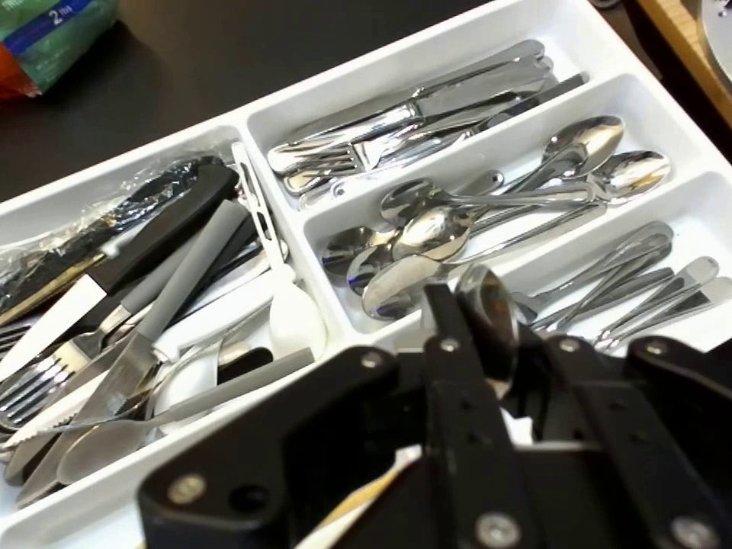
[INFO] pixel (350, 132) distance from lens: 41.8 cm
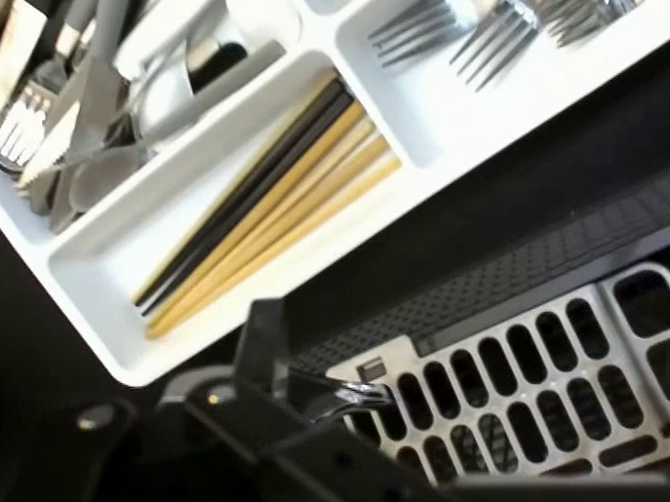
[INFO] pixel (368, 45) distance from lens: 37.3 cm
